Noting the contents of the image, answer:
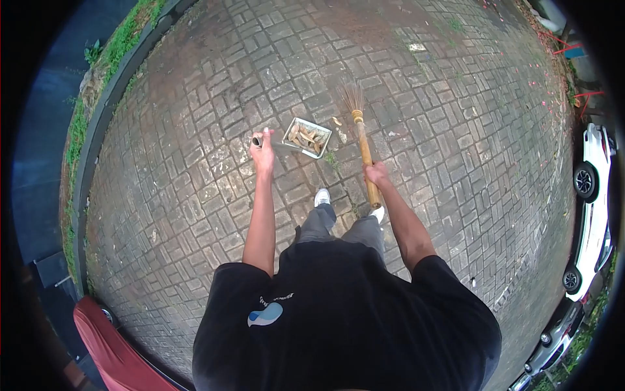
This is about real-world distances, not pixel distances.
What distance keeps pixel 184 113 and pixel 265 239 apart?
1619 mm

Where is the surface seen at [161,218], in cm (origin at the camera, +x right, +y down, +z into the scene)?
(-146.2, 17.7, 145.4)

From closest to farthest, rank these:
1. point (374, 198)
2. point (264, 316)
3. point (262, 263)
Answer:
point (264, 316)
point (262, 263)
point (374, 198)

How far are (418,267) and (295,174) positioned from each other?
116.3 cm

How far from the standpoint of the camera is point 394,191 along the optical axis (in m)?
0.513

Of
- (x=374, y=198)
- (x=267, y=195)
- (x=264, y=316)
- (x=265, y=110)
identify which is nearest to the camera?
(x=264, y=316)

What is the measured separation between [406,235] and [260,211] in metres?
0.340

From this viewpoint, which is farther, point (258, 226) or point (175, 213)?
point (175, 213)

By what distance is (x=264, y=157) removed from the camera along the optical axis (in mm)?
476

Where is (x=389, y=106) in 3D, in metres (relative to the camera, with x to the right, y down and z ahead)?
(0.539, -0.703, 1.324)

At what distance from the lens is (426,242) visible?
0.375 meters

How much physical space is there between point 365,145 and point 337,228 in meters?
0.820

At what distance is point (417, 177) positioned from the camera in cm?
138.6

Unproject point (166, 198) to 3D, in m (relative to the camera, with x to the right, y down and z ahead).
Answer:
(-1.351, -0.014, 1.422)

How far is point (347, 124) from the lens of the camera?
4.358 ft

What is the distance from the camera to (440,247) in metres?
1.482

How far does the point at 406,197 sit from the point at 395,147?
37.9cm

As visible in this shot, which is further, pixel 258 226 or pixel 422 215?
pixel 422 215

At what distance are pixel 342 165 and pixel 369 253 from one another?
0.995 meters

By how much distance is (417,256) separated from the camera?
35.3 cm

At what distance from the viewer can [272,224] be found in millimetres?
452

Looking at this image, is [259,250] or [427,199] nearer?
[259,250]

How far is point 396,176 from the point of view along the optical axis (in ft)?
4.492
